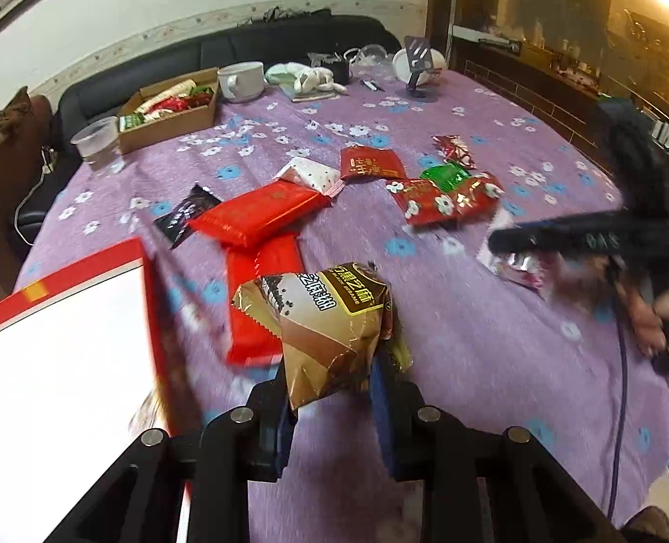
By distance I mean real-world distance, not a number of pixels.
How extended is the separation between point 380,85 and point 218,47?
1060 millimetres

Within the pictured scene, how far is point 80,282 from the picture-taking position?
0.187 meters

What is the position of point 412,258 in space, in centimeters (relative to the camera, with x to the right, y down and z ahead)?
(5.9, -1.0, 22.5)

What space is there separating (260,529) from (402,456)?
103 mm

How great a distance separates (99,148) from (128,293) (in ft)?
0.878

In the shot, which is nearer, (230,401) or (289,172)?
(230,401)

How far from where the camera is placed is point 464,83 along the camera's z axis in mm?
572

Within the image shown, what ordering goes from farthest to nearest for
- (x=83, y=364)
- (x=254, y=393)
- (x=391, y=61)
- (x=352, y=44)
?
(x=352, y=44), (x=391, y=61), (x=83, y=364), (x=254, y=393)

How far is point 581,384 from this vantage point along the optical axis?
0.484 feet

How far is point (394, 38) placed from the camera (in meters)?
1.281

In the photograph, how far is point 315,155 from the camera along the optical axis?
1.061 feet

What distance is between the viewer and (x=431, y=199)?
240mm

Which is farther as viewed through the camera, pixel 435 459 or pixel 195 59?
pixel 195 59

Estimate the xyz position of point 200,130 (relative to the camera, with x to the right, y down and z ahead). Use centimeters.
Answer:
(-20.2, -21.4, 39.2)

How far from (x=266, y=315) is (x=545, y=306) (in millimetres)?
208

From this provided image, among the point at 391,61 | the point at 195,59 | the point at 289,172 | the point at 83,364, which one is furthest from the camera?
the point at 195,59

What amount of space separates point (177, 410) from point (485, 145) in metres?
0.460

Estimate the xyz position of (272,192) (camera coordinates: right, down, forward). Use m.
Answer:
(-0.053, -0.068, 0.249)

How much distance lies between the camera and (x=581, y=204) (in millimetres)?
287

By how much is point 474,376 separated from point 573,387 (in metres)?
0.082

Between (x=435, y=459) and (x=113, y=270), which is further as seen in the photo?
(x=113, y=270)

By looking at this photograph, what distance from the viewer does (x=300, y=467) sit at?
0.129 m

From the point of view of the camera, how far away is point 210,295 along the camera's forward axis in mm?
202
